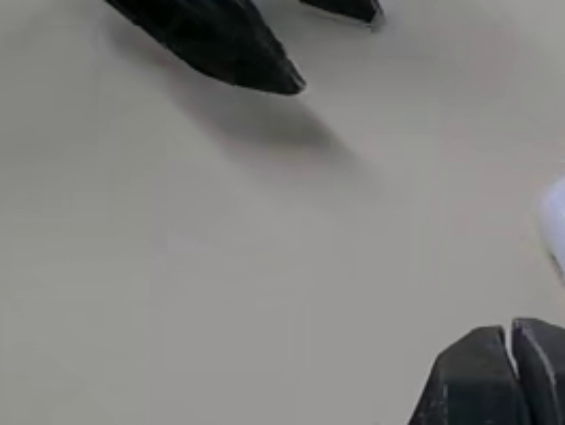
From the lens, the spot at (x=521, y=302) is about 9 in away.
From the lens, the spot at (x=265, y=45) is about 10 in away.
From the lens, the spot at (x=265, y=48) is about 10 in away.
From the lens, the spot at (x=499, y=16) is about 12 in away.
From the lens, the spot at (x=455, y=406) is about 3 in away.
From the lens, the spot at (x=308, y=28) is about 13 in away.
